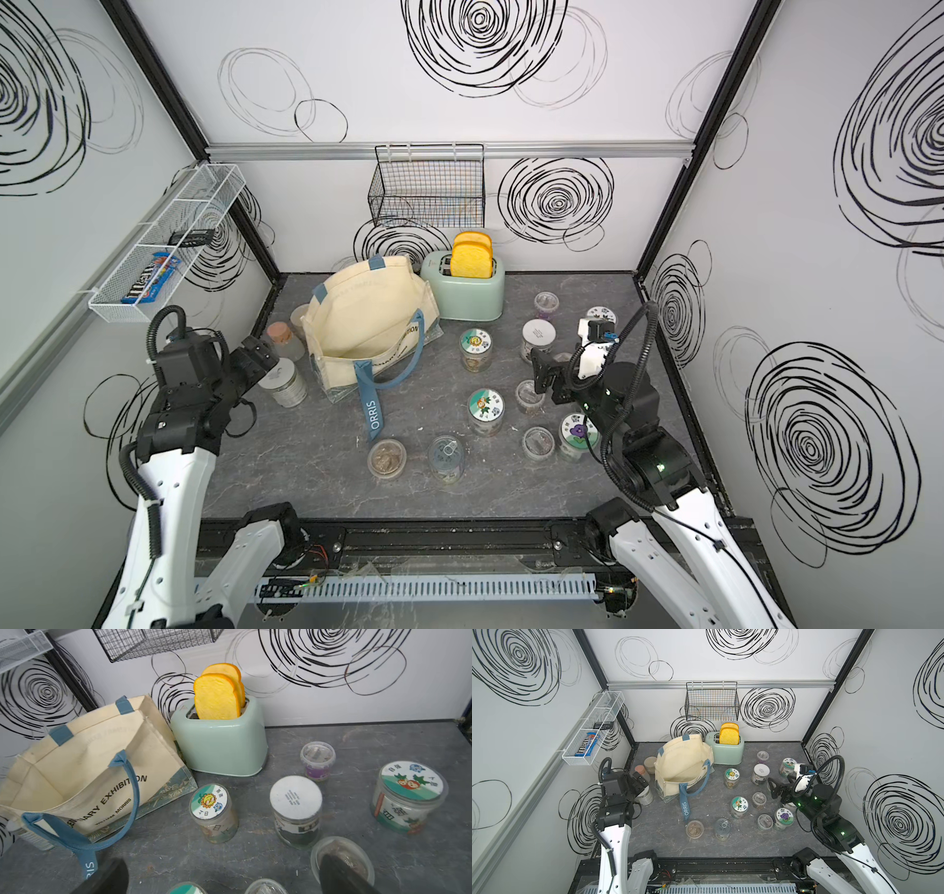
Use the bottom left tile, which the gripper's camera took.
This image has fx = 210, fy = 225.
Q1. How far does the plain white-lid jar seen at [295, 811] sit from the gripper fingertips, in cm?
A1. 26.3 cm

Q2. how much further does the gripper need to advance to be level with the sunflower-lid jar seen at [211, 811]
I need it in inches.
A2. 9.2 in

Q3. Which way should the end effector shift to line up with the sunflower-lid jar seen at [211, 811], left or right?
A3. left

